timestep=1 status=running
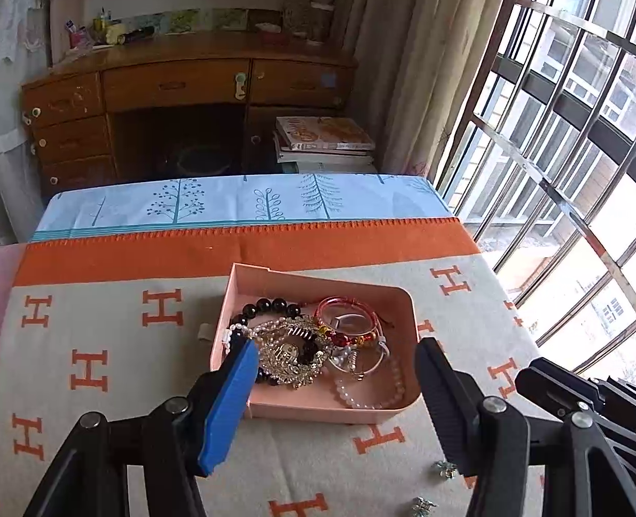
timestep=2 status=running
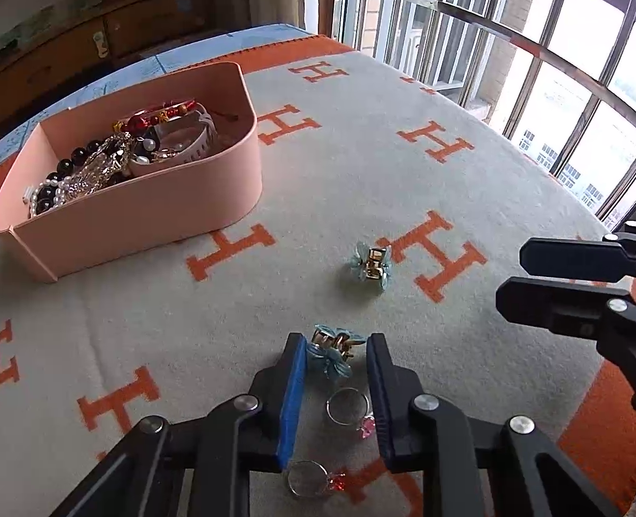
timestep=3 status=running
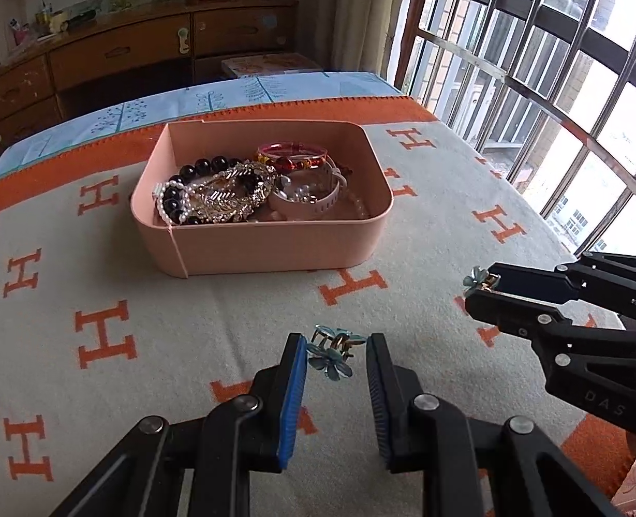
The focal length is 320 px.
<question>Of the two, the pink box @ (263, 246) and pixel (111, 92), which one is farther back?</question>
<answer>pixel (111, 92)</answer>
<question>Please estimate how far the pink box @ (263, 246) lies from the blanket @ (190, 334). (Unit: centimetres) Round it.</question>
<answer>7 centimetres</answer>
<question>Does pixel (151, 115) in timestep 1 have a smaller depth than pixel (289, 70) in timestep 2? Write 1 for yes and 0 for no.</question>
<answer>0</answer>
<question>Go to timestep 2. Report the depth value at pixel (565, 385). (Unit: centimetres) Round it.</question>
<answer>12 centimetres</answer>
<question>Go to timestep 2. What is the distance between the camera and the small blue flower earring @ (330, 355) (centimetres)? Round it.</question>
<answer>12 centimetres</answer>
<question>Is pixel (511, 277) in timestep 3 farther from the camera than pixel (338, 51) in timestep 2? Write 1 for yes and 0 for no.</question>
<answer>0</answer>
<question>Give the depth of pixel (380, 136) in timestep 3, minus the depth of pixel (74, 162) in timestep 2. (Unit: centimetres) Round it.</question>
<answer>15 centimetres</answer>
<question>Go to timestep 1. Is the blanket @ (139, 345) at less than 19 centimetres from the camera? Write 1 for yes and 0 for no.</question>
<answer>0</answer>
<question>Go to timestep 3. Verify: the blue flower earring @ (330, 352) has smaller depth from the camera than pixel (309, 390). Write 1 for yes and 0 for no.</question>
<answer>1</answer>
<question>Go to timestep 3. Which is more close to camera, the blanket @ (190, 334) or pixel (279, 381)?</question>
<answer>pixel (279, 381)</answer>
